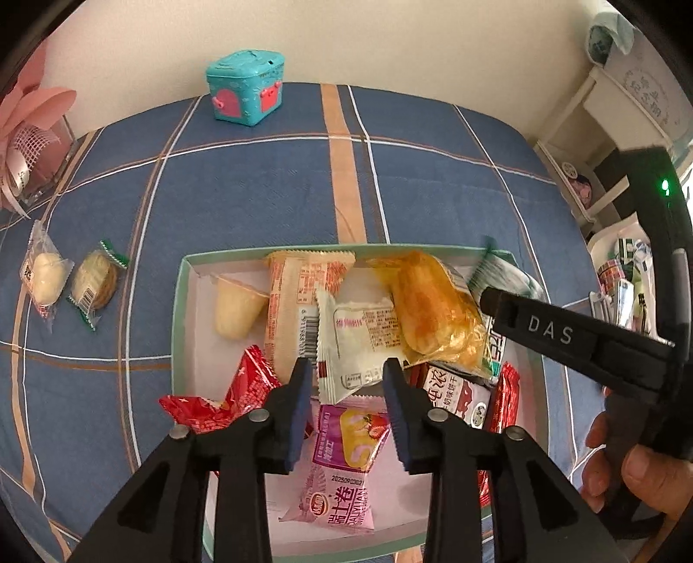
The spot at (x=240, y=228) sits 22 cm from the camera.
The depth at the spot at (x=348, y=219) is 24 cm.
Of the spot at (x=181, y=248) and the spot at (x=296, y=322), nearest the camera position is the spot at (x=296, y=322).
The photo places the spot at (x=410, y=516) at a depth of 16 cm.
